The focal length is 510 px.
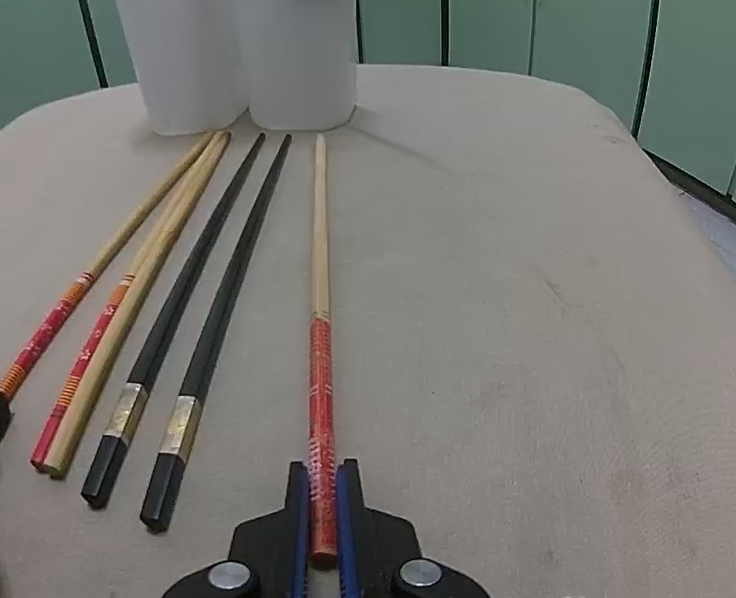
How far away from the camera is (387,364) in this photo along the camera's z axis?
0.153 metres

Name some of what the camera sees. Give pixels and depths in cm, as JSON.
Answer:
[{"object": "lone chopstick", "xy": [319, 248], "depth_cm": 19.6}]

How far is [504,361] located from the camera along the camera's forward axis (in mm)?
153

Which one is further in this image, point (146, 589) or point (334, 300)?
point (334, 300)

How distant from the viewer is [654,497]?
0.114 meters

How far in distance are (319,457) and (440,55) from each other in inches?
86.19

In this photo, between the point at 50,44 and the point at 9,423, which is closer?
the point at 9,423

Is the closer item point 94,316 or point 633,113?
point 94,316

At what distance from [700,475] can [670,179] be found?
61.87 inches

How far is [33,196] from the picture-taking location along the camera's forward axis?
0.264 metres

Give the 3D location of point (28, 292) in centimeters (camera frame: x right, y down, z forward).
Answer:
(-14.9, -0.6, 18.8)

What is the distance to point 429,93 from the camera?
351 mm

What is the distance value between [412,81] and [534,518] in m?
0.348

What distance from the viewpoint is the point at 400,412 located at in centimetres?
14.0

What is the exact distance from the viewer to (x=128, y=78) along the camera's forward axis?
1361mm

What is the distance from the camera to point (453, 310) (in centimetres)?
17.1

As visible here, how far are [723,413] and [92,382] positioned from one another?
0.680ft

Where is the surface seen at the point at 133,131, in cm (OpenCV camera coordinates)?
(-16.7, -12.7, 32.8)
